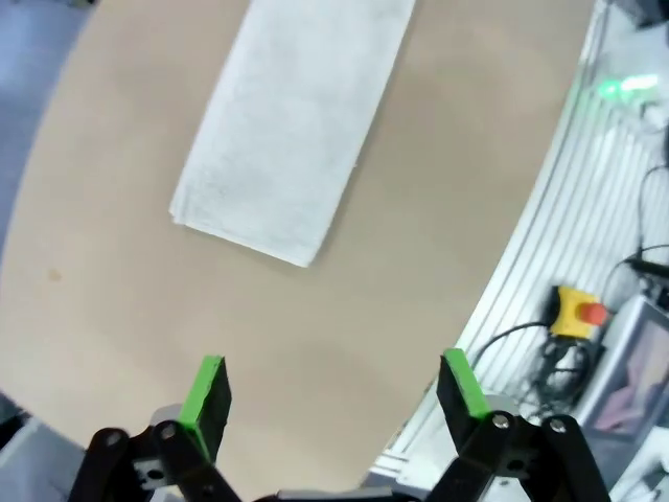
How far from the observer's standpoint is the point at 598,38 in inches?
20.49

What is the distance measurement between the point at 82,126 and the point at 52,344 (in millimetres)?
293

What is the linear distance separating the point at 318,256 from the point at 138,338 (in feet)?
0.803

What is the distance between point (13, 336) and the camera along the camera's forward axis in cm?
40.4

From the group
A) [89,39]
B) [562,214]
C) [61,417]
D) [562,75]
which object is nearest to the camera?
[89,39]

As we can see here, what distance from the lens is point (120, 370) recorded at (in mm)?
424

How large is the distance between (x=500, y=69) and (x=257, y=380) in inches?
18.92

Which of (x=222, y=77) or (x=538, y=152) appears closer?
(x=222, y=77)

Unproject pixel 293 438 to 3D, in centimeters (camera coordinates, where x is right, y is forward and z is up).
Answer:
(-5.4, 45.8, -23.7)

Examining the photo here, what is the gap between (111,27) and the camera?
344mm

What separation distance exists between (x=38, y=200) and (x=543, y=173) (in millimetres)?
756

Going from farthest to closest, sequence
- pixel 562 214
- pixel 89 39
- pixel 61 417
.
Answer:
pixel 562 214 > pixel 61 417 > pixel 89 39

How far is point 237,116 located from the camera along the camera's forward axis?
15.00 inches

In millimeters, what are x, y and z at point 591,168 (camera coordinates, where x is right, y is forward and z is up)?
(469, 569, 162)

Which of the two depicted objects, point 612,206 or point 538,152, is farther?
point 612,206

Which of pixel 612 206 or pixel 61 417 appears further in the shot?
pixel 612 206

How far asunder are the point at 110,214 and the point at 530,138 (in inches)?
20.21

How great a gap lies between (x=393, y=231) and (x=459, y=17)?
277mm

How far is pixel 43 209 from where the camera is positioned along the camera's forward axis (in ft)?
1.244

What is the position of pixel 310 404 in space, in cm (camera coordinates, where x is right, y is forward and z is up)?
(-2.9, 45.0, -18.3)

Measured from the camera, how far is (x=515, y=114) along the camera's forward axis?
0.403 meters

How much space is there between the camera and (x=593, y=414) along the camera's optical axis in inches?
23.31

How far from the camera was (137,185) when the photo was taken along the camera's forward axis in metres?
0.386
